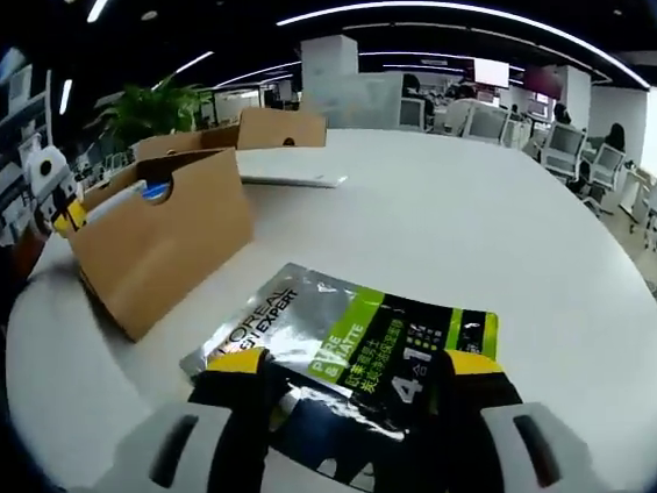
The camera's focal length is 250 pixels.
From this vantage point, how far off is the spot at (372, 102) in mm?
831mm or so.
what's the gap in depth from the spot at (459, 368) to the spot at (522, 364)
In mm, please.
Something like 21mm.
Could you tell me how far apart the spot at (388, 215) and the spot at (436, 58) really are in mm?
My estimate is 5468mm.
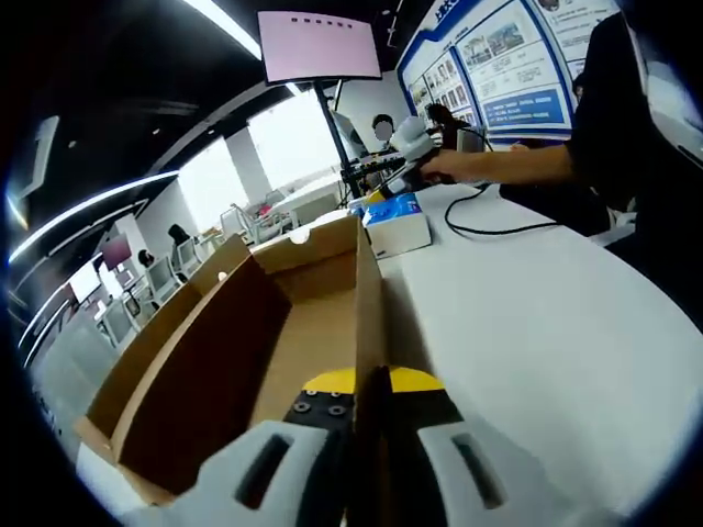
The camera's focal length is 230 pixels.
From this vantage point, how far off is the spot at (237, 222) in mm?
2665mm or so.
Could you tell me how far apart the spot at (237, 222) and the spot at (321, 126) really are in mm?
My estimate is 2106mm.
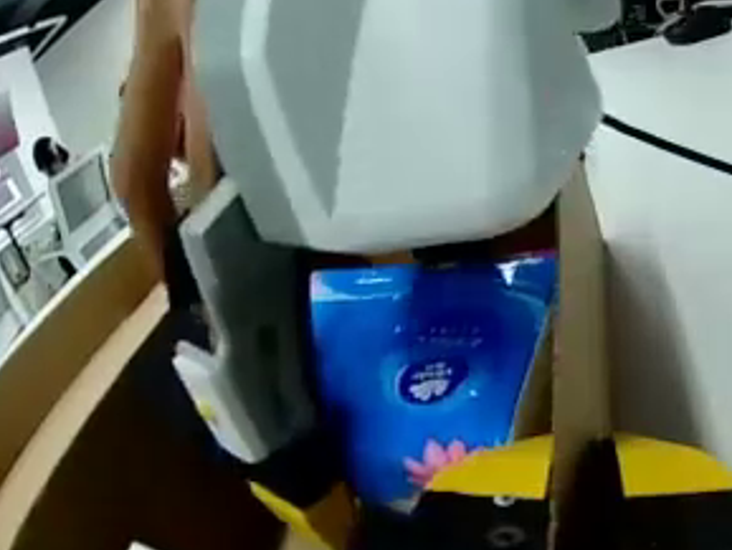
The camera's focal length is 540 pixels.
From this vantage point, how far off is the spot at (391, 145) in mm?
86mm or so.
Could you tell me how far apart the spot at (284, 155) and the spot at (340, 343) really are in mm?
My estimate is 108mm.
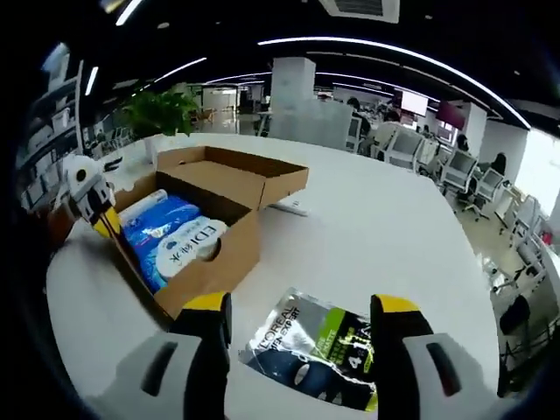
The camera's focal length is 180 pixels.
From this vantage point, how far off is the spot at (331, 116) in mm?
866mm or so.
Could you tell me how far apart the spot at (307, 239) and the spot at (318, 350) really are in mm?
My estimate is 191mm.
